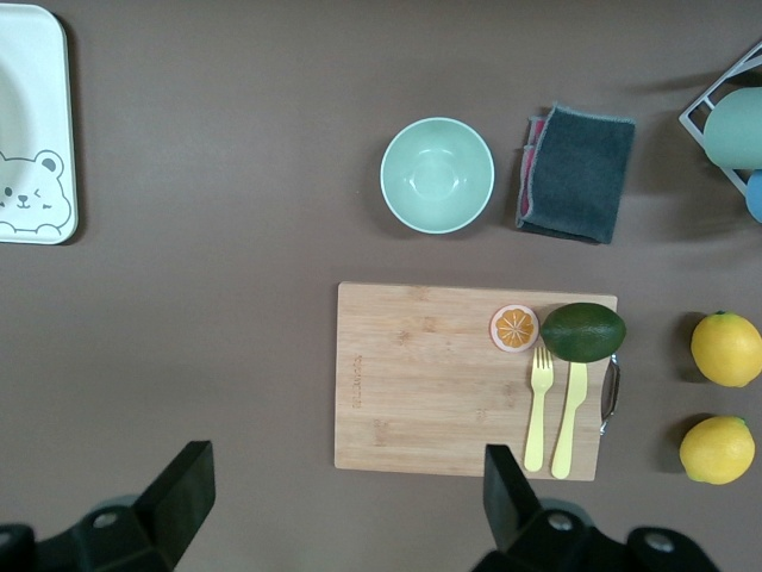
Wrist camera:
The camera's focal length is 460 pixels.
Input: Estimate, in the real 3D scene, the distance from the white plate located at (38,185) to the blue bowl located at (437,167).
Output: about 47.9 cm
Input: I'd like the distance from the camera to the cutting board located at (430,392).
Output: about 56.2 cm
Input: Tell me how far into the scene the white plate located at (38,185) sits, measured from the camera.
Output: about 55.2 cm
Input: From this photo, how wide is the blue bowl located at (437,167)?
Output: about 11.9 cm
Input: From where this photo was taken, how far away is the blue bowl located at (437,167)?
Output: about 51.7 cm
